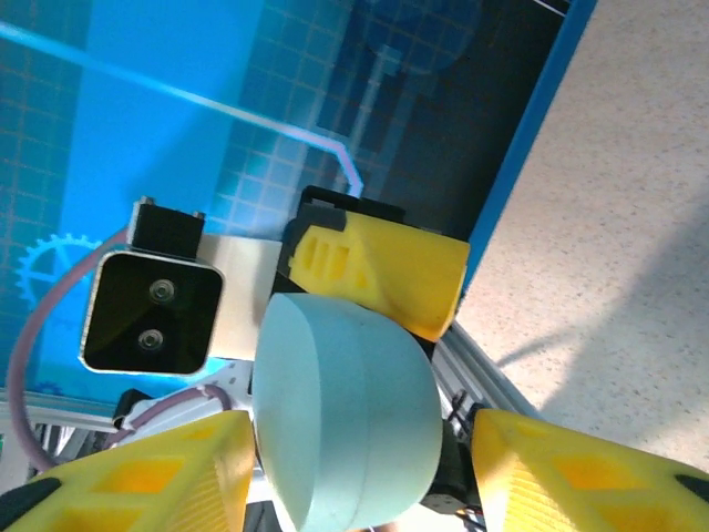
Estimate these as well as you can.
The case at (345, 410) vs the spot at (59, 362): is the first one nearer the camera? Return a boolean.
true
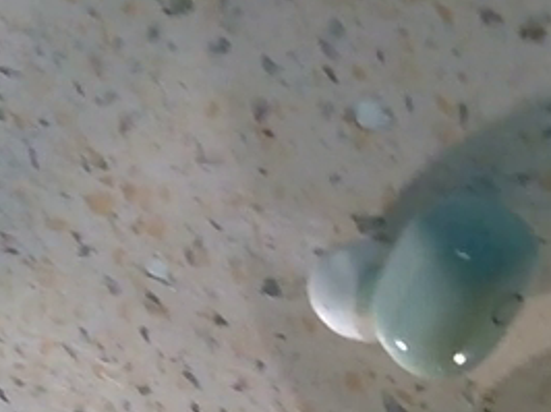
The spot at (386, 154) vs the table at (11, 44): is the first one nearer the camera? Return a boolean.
true
